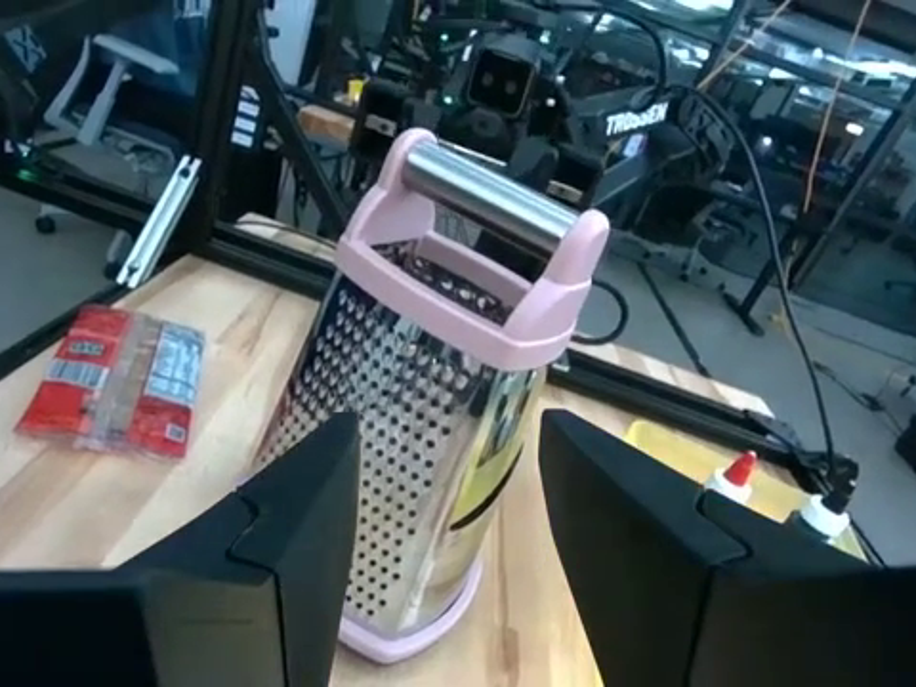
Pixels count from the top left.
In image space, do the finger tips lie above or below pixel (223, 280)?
below

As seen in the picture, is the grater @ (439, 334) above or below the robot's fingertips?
above

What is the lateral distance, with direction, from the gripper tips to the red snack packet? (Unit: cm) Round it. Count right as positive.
-21

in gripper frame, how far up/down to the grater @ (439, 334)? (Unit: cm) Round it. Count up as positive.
-4

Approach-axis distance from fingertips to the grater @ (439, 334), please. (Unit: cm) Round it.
16

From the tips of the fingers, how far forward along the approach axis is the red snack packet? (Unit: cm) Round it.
29

